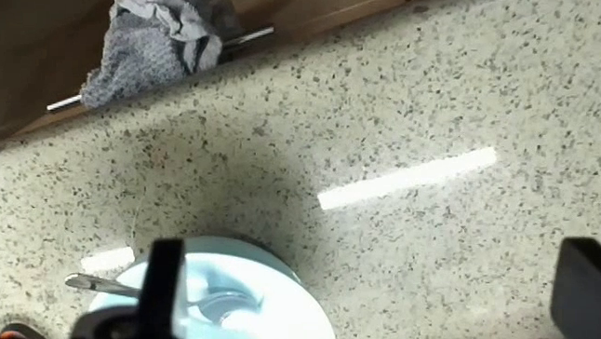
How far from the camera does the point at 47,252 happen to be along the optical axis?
0.534m

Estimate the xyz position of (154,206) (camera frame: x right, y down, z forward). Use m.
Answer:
(-0.112, 0.028, 0.515)

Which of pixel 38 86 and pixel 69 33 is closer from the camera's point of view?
pixel 38 86

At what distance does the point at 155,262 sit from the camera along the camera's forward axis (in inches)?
5.50

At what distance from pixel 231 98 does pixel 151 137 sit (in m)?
0.066

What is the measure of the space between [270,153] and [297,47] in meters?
0.079

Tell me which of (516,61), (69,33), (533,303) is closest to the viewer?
(516,61)

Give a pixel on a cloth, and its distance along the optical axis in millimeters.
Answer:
(161, 33), 541 millimeters

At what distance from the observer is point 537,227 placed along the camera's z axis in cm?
53.4

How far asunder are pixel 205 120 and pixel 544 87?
233 mm

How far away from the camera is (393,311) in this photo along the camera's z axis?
22.50 inches

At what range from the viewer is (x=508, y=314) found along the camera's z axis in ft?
1.889

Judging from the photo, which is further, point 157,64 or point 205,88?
point 157,64

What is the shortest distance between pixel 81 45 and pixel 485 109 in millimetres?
692

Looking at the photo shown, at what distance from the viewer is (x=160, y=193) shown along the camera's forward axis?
0.510m

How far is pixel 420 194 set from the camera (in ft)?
1.694

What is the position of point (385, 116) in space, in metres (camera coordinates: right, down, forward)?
(0.059, -0.037, 0.485)

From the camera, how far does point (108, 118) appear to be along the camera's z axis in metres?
0.483
